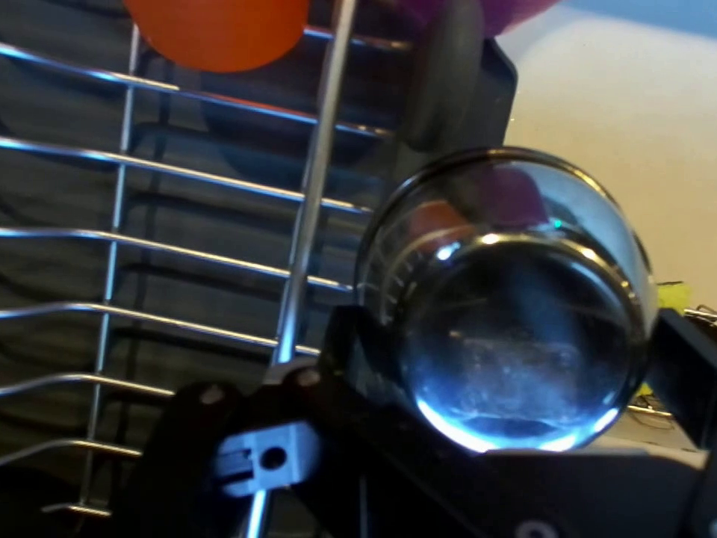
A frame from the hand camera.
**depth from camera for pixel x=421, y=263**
0.14 m

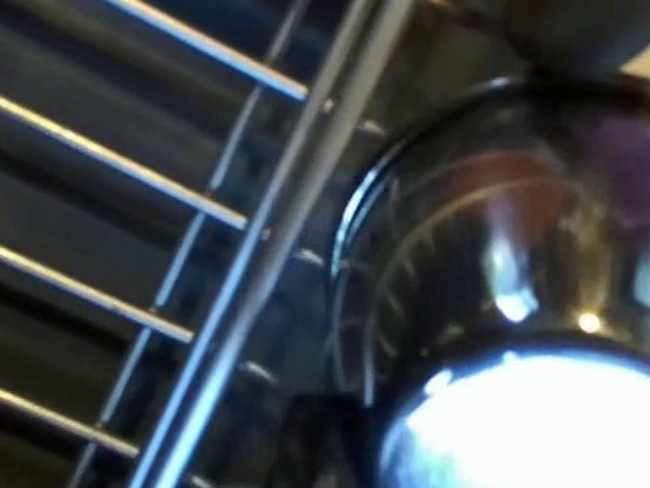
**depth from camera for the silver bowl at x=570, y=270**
0.13 m

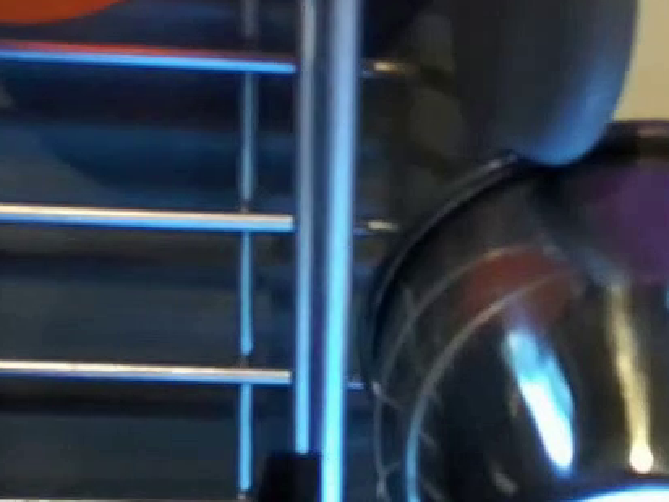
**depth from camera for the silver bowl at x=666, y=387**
0.15 m

